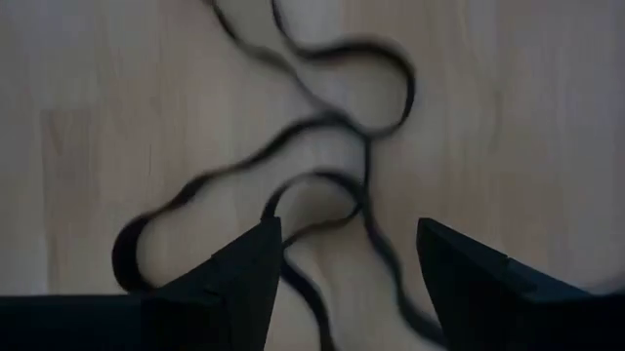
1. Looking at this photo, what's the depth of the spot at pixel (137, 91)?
approximately 17.9 cm
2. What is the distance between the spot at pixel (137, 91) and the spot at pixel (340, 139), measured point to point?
approximately 12.0 cm
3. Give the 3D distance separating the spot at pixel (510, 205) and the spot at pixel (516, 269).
approximately 8.8 cm
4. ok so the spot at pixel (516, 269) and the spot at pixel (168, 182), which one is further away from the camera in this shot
the spot at pixel (168, 182)
